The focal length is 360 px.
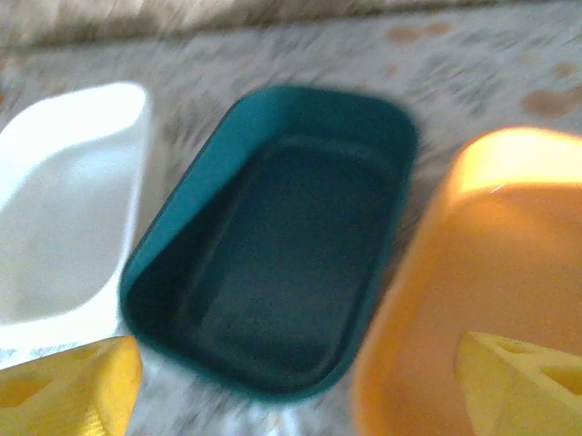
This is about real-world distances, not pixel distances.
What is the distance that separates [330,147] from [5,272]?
0.322m

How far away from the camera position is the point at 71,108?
36.3cm

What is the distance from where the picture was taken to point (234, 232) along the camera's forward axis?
1.036 ft

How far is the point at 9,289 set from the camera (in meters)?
0.316

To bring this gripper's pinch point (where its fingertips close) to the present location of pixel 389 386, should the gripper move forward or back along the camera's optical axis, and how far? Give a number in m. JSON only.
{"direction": "forward", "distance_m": 0.136}

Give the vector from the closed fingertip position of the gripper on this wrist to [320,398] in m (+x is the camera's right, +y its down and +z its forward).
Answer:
(0.017, 0.087, 0.147)

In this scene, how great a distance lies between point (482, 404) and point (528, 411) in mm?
17

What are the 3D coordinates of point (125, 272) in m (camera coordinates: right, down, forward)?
(-0.113, 0.037, 0.237)

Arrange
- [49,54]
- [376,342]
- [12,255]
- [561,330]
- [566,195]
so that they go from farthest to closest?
[49,54]
[12,255]
[566,195]
[561,330]
[376,342]

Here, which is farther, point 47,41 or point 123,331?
point 47,41

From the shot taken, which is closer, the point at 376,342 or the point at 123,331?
the point at 376,342

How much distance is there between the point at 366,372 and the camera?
0.186m

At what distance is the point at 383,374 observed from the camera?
23.1 centimetres

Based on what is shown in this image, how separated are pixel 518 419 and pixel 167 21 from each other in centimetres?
58.8

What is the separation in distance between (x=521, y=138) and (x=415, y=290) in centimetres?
13.6

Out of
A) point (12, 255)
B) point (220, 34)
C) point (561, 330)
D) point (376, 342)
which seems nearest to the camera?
point (376, 342)

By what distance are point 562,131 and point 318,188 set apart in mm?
227

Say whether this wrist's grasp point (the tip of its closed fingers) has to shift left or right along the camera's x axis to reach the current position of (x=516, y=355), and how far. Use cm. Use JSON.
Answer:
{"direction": "right", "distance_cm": 4.6}

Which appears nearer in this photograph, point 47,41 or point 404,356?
point 404,356

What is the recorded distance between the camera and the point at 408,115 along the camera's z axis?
0.894 ft

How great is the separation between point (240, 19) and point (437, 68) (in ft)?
0.917

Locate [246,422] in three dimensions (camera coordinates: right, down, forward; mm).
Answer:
(-32, 140, 240)

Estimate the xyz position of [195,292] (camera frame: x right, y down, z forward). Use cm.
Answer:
(-8.0, 6.1, 29.1)

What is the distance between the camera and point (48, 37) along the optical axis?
1.814ft

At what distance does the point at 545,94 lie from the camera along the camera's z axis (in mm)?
344

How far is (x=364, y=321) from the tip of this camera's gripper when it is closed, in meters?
0.113

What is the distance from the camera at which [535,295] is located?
0.248m
